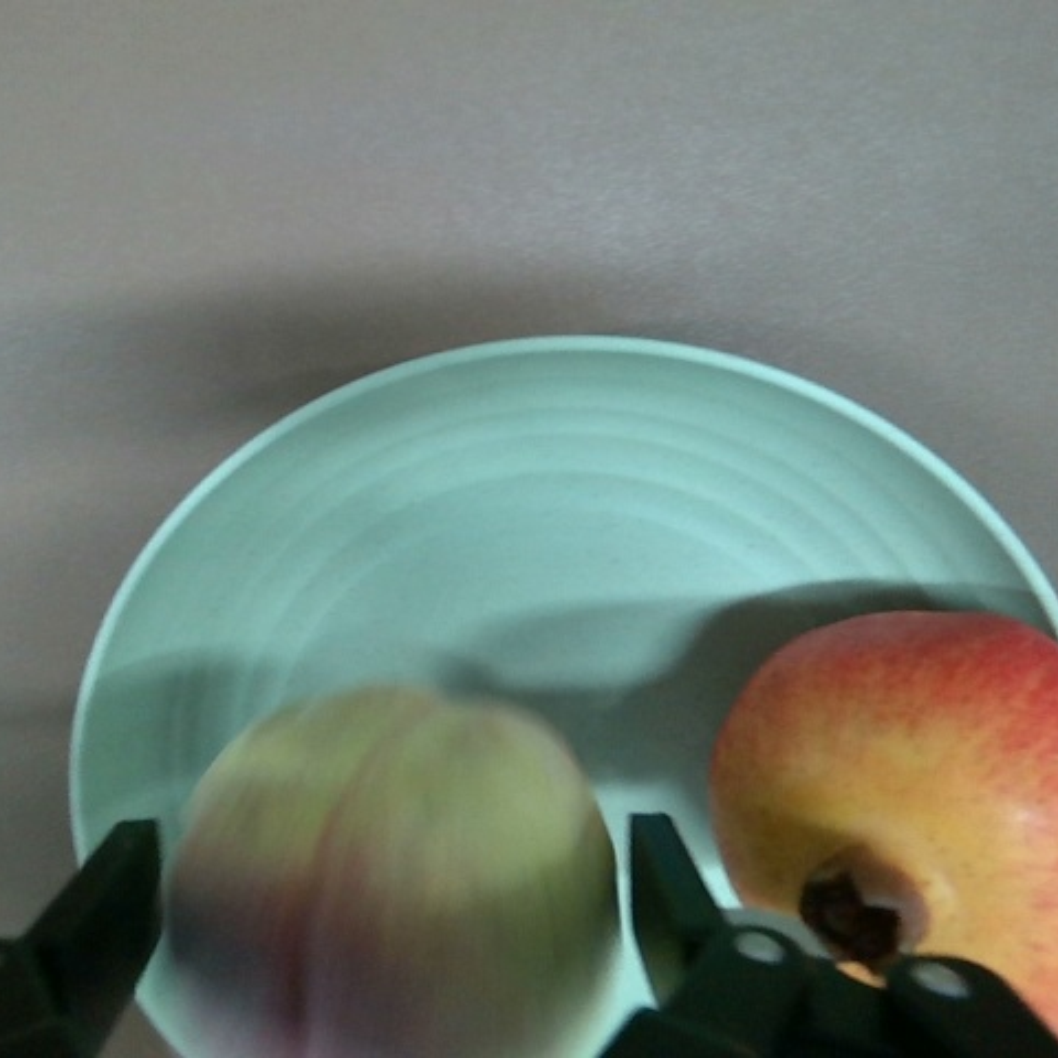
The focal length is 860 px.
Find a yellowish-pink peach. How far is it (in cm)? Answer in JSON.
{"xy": [393, 882], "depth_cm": 11.3}
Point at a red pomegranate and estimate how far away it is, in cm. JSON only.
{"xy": [955, 772], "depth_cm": 12.7}
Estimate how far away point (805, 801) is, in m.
0.136
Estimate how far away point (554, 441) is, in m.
0.182
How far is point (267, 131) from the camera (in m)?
0.179
